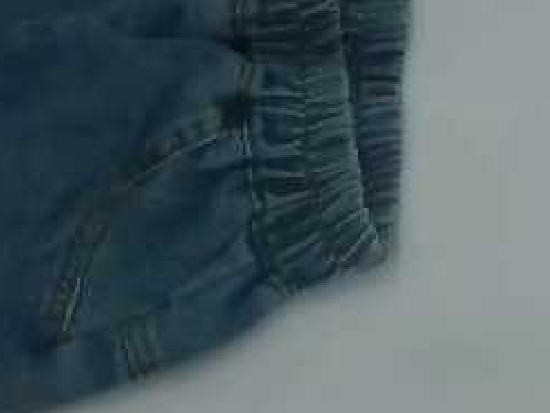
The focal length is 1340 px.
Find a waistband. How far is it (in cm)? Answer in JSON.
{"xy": [325, 3], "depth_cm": 53.2}
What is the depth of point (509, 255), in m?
0.48
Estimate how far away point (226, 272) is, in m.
0.48
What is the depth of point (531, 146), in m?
0.51
